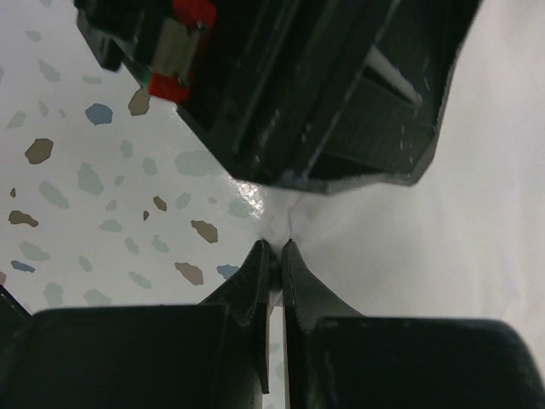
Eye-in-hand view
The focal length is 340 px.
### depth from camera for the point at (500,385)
29 mm.

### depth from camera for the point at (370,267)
198 mm.

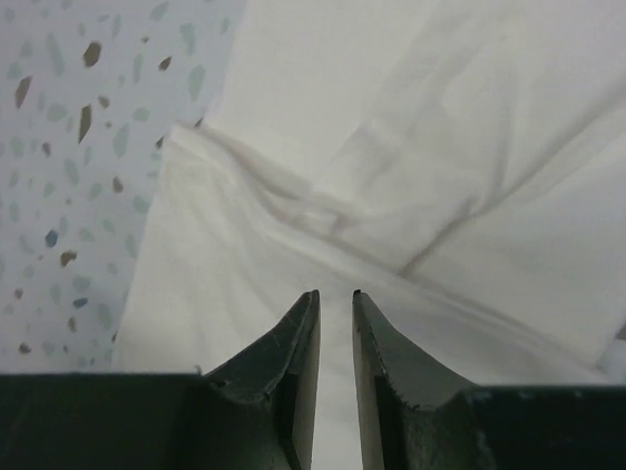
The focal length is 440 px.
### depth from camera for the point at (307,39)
226 mm.

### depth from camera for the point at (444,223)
197 mm.

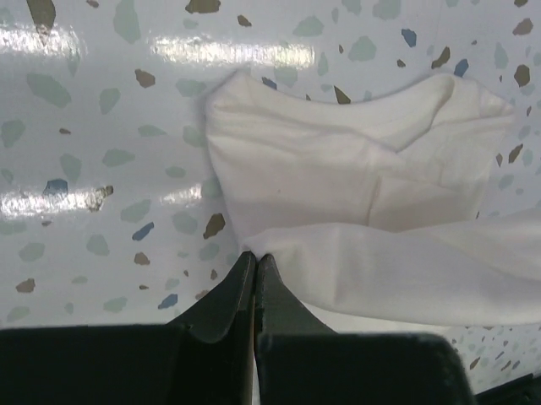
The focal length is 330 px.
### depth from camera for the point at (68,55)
166 mm.

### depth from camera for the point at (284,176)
228 mm.

